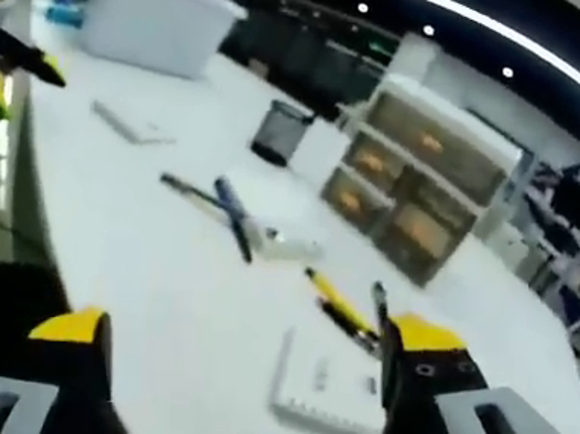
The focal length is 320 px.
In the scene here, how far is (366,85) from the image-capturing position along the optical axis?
499.6 centimetres

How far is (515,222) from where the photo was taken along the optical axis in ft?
12.857

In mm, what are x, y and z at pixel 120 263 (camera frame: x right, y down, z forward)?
(-124, 38, 215)

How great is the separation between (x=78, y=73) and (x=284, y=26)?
557.5cm

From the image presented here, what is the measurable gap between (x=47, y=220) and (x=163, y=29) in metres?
0.640

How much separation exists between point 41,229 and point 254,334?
188mm

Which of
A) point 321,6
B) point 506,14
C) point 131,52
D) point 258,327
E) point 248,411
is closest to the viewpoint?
point 248,411

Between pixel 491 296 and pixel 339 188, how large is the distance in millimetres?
445

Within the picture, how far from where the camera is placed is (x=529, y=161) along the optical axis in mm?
3827

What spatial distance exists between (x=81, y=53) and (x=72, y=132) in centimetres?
41.1

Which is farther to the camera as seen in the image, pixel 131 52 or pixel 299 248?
pixel 131 52

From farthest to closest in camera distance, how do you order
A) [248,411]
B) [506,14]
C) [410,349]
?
[506,14], [248,411], [410,349]

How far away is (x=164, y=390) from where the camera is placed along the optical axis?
0.159 metres

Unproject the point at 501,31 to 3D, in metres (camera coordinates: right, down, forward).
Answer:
(2.514, -1.953, 2.628)

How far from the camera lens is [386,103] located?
43.8 cm

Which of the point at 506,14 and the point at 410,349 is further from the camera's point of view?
the point at 506,14

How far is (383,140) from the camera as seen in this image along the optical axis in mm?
445

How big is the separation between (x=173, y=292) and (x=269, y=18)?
19.930 feet

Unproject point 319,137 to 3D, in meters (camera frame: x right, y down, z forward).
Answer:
(0.097, -0.251, 1.003)

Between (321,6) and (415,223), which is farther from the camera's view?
(321,6)

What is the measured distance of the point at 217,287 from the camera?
0.836 feet

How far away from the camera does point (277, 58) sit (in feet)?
17.144

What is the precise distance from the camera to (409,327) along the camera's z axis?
0.102 meters
